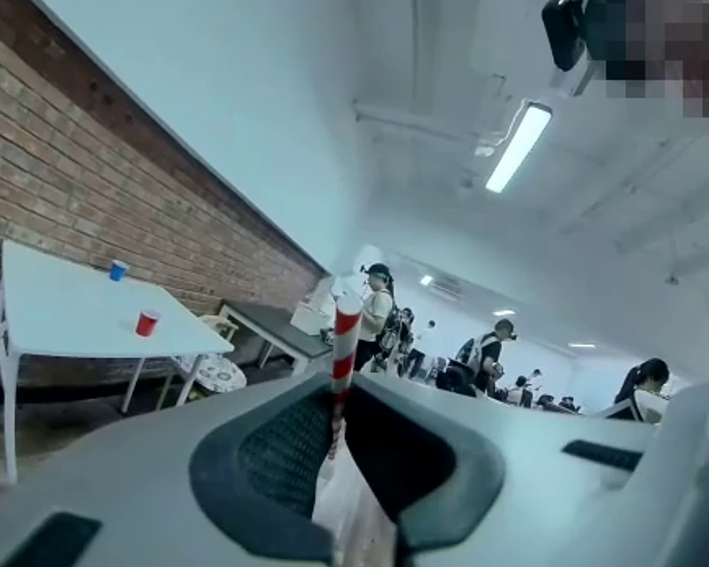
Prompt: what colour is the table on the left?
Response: the table on the left is white.

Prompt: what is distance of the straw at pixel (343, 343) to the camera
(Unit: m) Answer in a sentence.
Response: The distance between the lens and the straw at pixel (343, 343) is 0.09 meters.

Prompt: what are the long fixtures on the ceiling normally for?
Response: lighting up the room

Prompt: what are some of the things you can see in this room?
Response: tables, cups, people, ceiling lights, brickwork

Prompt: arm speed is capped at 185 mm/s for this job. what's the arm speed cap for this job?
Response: the arm speed is capped at 185 mm/s.

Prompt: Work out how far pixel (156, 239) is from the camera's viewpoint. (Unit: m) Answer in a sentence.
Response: The picture puts pixel (156, 239) at a depth of 1.05 meters.

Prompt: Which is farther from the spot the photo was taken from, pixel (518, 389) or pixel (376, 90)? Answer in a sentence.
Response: For pixel (518, 389) versus pixel (376, 90), the deeper object is pixel (518, 389).

